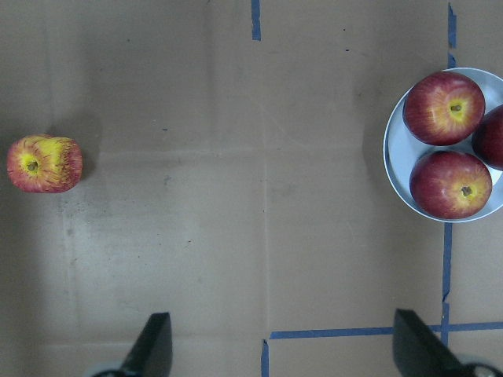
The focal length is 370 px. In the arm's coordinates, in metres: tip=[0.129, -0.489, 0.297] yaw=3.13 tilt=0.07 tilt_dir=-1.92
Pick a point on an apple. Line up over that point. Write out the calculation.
Apple: pixel (44, 162)
Going straight down, the gripper lands at: (260, 227)
Offset right in the picture ≈ -0.225 m
Offset up in the picture ≈ 0.082 m
Picture right, in the arm's axes = (cos(yaw), sin(yaw)) = (cos(3.13), sin(3.13)) = (-1.000, 0.012)
Picture up, in the arm's axes = (-sin(yaw), cos(yaw)) = (-0.012, -1.000)
Move = offset right · picture right + offset up · picture up = -0.225 · (-1.000, 0.012) + 0.082 · (-0.012, -1.000) = (0.224, -0.085) m
New position = tip + move = (0.129, -0.489) + (0.224, -0.085) = (0.353, -0.574) m
Length of the move = √(0.224² + (-0.085)²) = 0.240 m
Already lined up (within 0.02 m)? 0.240 ≥ 0.02, so no
